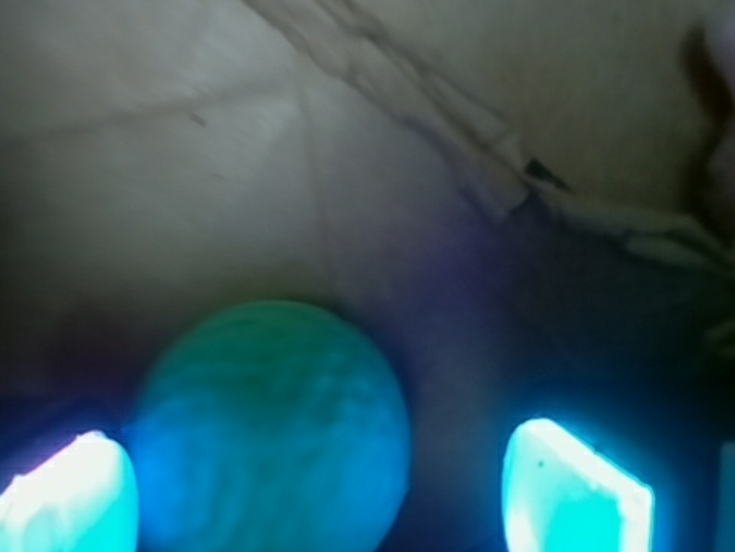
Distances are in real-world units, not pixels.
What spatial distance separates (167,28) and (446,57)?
43 millimetres

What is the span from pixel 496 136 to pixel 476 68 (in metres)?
0.013

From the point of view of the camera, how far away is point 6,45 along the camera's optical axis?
0.069m

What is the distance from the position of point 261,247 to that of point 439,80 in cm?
3.8

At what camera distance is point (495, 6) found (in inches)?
3.01

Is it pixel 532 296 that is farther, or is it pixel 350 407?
pixel 532 296

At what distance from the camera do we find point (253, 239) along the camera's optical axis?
83 millimetres

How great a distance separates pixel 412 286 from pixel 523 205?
0.021 m

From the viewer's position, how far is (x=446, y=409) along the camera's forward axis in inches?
3.58

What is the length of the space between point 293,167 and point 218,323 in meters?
0.027

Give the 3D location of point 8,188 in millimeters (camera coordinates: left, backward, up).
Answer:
(60, -77, 14)

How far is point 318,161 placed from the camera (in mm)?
79

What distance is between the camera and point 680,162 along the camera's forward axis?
0.280 ft

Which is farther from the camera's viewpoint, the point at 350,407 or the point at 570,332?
the point at 570,332

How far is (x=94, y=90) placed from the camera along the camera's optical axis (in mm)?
73

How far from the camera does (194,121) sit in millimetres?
76

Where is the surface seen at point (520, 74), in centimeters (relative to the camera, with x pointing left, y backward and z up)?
(-2.4, -8.0, 3.1)

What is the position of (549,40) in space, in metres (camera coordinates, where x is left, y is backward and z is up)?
(-0.028, -0.079, 0.036)

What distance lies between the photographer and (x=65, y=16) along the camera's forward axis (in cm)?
6.9

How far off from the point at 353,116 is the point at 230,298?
0.036 metres
